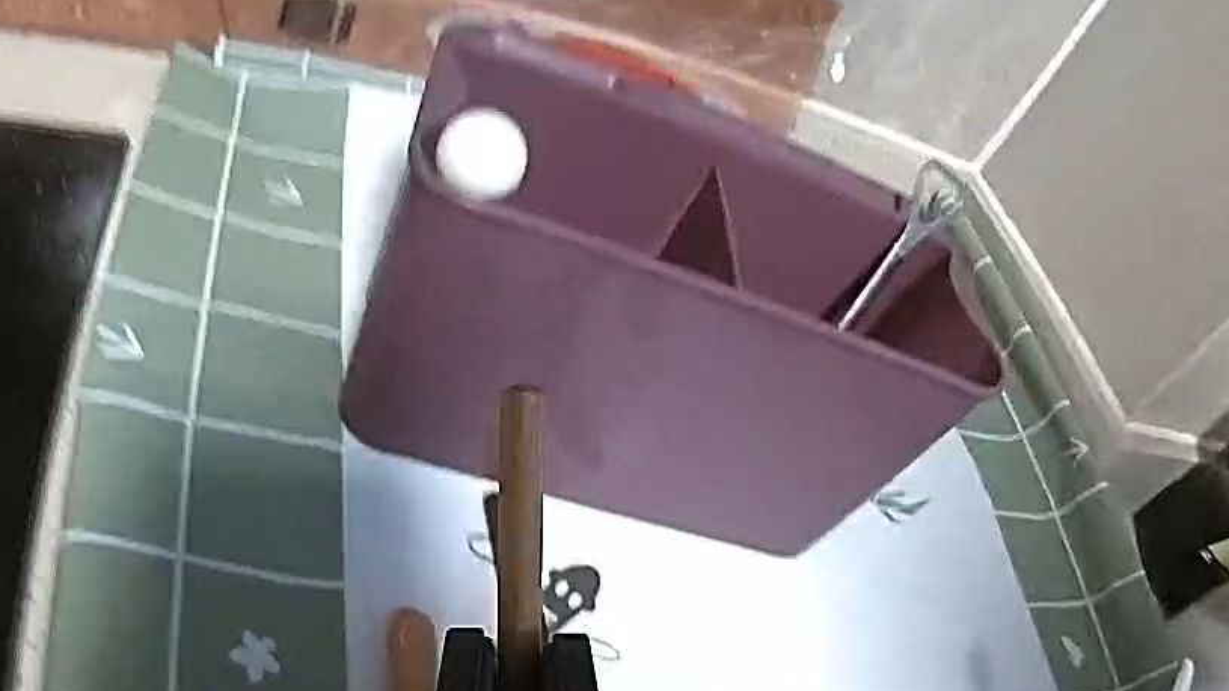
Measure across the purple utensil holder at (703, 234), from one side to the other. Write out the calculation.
Physical span ~ 13.5 cm
Edges: (632, 515), (744, 121)
Span in the image = sqrt((744 - 632)**2 + (515 - 121)**2) = 410 px
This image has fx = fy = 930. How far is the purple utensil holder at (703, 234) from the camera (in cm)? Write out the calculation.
Distance from the camera = focal length * physical span / span in the image = 930 * 13.5 / 410 = 30.6 cm
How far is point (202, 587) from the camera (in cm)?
23.9
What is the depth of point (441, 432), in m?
0.28
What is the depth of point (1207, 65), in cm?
34.8
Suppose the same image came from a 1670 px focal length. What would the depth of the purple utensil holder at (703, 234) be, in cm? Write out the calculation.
Distance from the camera = focal length * physical span / span in the image = 1670 * 13.5 / 410 = 55.0 cm
